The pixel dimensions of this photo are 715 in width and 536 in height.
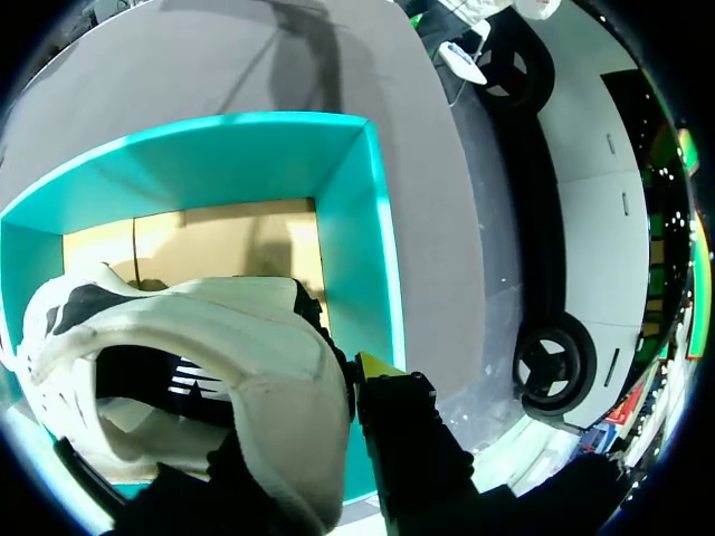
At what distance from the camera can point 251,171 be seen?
0.537ft

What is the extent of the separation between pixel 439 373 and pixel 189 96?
0.549 meters

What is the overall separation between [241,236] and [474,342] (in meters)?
0.399

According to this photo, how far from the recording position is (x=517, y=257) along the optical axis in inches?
66.73

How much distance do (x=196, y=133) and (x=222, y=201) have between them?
117mm

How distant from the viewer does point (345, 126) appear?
5.08 inches

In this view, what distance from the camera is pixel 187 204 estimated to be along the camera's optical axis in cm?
19.0

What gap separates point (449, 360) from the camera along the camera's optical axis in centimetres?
34.4

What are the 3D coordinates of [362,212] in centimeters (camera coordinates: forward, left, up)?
(15.3, -0.8, 3.6)

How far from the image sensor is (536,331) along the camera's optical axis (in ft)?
5.274

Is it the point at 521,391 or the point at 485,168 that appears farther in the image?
the point at 521,391

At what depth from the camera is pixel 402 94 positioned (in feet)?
1.017

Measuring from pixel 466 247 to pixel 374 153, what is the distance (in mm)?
283

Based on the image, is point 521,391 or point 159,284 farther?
point 521,391

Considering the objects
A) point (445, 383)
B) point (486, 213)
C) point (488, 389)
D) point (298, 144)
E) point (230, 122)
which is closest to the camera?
point (230, 122)

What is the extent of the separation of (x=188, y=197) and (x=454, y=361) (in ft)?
1.411

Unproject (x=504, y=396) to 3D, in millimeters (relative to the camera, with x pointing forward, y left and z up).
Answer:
(1768, -1584, -1328)

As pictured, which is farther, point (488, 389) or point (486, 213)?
point (488, 389)

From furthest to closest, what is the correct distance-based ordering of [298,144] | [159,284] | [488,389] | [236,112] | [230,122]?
[488,389] → [236,112] → [159,284] → [298,144] → [230,122]

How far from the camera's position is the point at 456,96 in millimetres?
1445

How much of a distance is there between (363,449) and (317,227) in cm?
24.4

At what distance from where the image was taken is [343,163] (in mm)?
169

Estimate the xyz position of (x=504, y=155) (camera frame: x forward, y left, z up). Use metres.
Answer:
(1.662, -1.427, 1.032)
